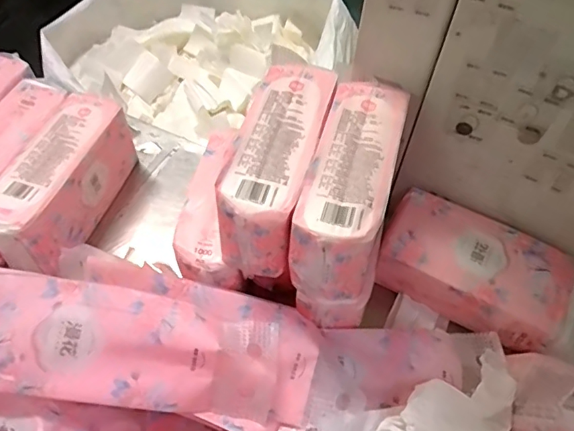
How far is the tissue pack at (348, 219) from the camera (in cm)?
60.2
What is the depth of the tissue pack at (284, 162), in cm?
59.7
